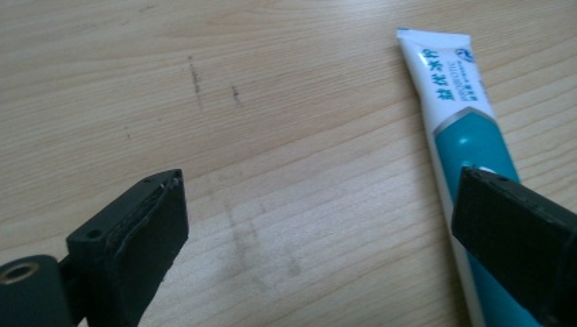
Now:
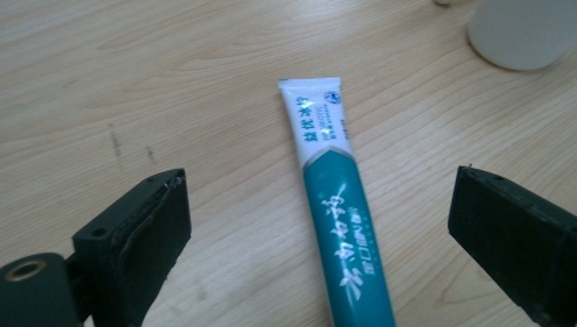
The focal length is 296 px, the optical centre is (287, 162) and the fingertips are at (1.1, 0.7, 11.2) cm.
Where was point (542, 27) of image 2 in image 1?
out of view
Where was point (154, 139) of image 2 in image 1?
[241, 79]
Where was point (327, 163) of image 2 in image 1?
[470, 126]
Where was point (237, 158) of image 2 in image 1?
[341, 113]
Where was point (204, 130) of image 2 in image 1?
[301, 76]
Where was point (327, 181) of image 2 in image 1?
[472, 147]
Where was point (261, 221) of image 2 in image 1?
[371, 190]
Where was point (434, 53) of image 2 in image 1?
out of view
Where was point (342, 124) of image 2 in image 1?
[481, 86]
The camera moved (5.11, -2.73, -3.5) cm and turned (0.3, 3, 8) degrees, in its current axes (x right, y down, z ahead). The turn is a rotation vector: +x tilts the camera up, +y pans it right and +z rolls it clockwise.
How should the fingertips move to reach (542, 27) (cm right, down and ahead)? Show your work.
Match in image 1: out of view, so can't triangulate
Depth: about 18.9 cm
Right of the camera: about 16.5 cm
Down from the camera: about -8.7 cm
From the fingertips = (right, down, depth) - fingertips = (16.5, -8.7, 18.9) - (1.1, 0.7, 11.2) = (15.4, -9.4, 7.7) cm
Between the fingers? no
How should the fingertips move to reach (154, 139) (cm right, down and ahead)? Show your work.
Match in image 1: (241, 79)
Lens distortion: small
Without the rotation = (241, 79) rotated by (-0.3, -3, -8) degrees = (214, 88)
Shift in x = 214 - 154 = 60 px
Pixels from centre = 214 - 287 = -73 px
Depth = (focal length * move right - pixels from centre * move ahead) / shift = (296 * 5.11 - (-73) * (-3.5)) / 60 = (1512.56 - 255.5) / 60 = 1257.06 / 60 = 21.0 cm
Right of the camera = (x - centre x) * depth / focal length = (154 - 287) * 21.0 / 296 = -9.4 cm
Down from the camera = (y - centre y) * depth / focal length = (139 - 162) * 21.0 / 296 = -1.6 cm
From the fingertips = (right, down, depth) - fingertips = (-9.4, -1.6, 21.0) - (1.1, 0.7, 11.2) = (-10.5, -2.3, 9.8) cm
Between the fingers? no
